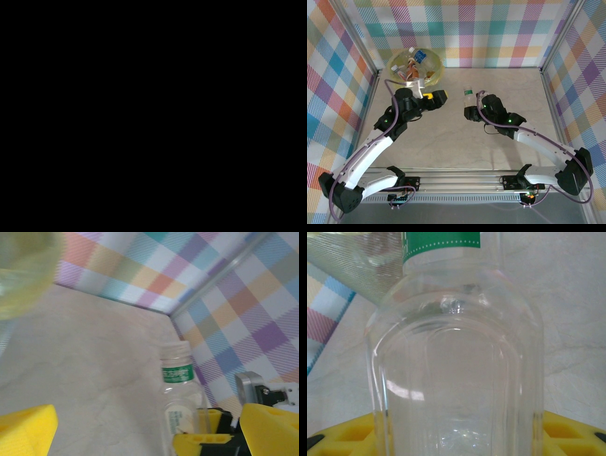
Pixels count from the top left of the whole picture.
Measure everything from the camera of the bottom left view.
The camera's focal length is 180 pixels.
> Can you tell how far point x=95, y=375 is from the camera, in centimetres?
~46.6 centimetres.
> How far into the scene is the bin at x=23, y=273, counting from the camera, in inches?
~5.3 inches.
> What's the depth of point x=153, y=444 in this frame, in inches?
~18.1 inches.
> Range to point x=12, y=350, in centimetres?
~37.3 centimetres.
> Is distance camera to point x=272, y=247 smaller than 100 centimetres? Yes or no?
Yes.
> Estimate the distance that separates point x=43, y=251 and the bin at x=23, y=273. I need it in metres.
~0.048 metres.
